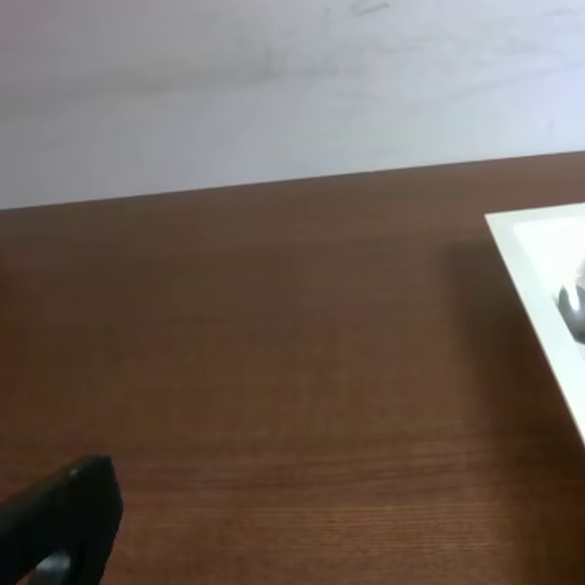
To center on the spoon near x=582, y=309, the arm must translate right.
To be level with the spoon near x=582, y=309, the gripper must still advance 236 millimetres.
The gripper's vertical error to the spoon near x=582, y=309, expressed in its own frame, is 89 millimetres down.
